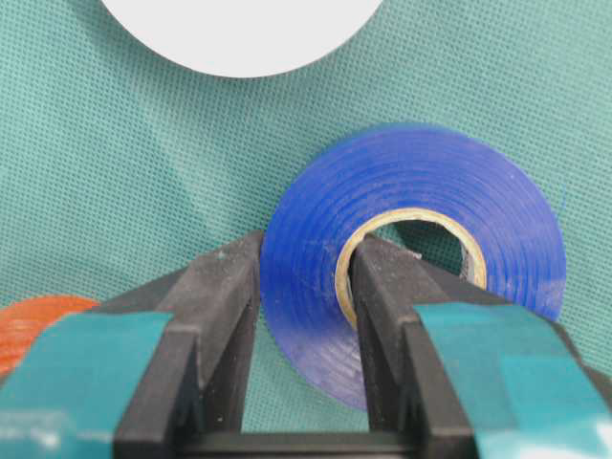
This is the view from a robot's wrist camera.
Question: Compute the depth of the point at column 266, row 116 in camera coordinates. [mm]
Answer: 159mm

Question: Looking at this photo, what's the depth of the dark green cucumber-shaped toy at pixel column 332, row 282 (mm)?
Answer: I can't spot any dark green cucumber-shaped toy.

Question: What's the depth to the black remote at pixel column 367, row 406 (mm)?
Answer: The camera can't see the black remote from here.

